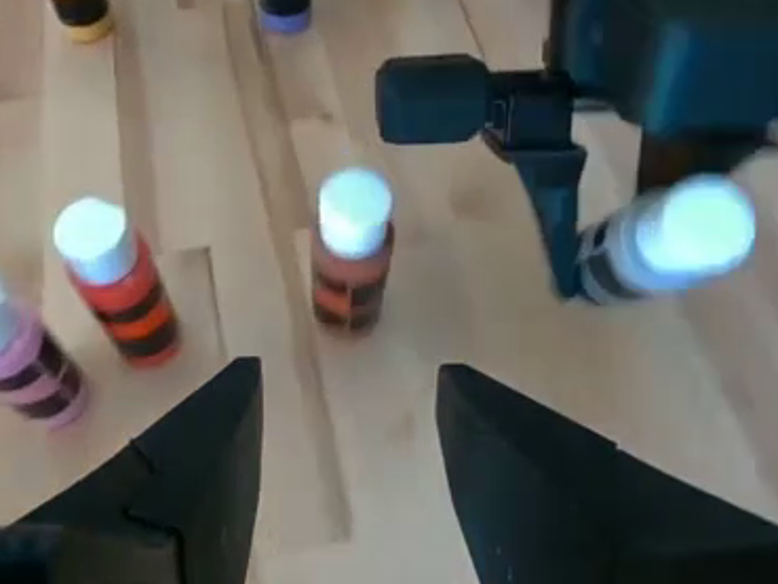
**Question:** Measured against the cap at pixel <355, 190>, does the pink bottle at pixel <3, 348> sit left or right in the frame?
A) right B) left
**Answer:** B

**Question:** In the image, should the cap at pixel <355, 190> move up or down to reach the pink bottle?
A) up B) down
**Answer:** B

